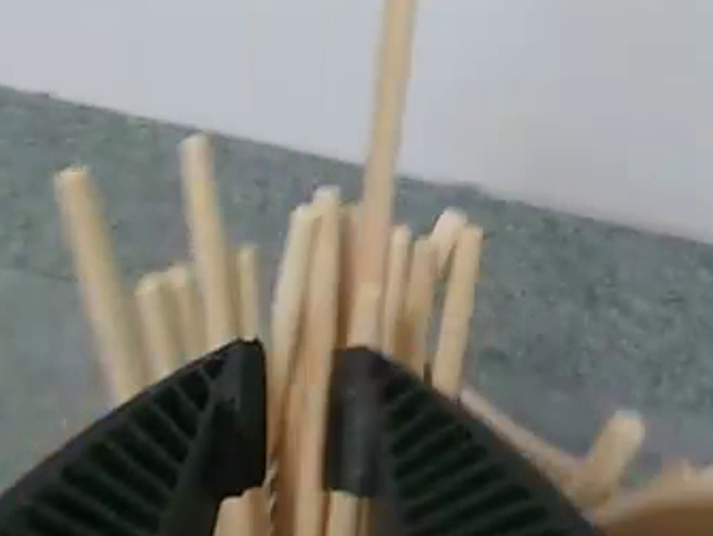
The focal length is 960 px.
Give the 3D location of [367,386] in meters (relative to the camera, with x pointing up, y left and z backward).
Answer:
(-0.014, -0.001, -0.119)

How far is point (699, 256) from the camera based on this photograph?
455 mm

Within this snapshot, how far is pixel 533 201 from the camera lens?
46.9cm

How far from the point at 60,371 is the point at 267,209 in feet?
0.386

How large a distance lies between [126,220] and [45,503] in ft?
1.118

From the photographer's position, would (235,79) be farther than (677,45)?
Yes

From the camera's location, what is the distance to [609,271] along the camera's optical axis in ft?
1.448

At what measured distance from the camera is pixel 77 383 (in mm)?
370

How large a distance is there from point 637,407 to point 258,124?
219mm

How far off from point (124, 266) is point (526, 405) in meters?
0.176

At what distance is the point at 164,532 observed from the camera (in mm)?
94

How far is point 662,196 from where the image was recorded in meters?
0.455

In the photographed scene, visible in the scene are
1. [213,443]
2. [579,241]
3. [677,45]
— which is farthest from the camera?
[579,241]

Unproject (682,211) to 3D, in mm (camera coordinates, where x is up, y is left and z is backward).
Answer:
(27, -155, -459)

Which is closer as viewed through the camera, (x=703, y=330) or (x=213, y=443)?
(x=213, y=443)

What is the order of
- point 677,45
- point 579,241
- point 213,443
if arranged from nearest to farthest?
1. point 213,443
2. point 677,45
3. point 579,241

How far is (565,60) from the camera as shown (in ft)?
1.347

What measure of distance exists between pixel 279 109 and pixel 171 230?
3.30 inches

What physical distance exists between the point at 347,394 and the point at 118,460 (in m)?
0.030

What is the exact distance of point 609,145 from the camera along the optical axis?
440mm

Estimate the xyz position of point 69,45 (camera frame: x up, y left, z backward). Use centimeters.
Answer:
(10.8, 13.9, -45.7)

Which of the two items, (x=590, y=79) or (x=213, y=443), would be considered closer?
(x=213, y=443)

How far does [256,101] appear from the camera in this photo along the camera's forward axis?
18.11 inches
